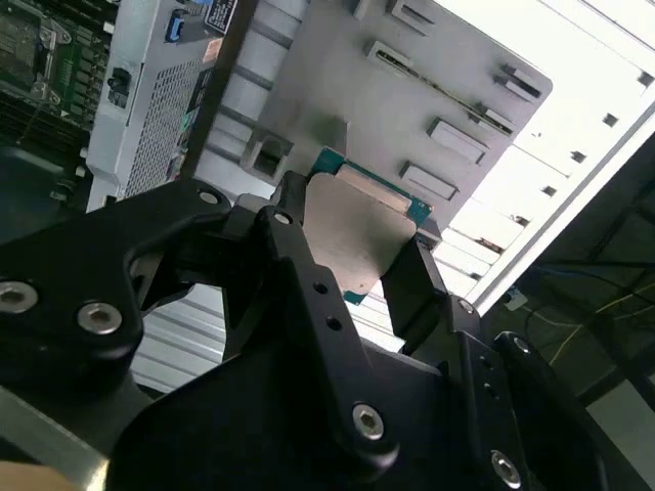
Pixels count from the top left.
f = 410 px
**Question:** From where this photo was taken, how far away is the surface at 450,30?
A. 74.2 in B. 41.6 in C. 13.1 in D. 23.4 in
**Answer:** C.

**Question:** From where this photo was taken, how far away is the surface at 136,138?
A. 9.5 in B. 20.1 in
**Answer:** A.

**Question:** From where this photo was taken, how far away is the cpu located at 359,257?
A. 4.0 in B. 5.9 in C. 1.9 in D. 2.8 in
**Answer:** B.

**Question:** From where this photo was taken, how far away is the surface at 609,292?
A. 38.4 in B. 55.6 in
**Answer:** B.

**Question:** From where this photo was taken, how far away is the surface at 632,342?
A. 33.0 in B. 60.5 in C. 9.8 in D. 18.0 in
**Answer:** B.

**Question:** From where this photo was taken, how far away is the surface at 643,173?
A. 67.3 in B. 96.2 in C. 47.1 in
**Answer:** C.

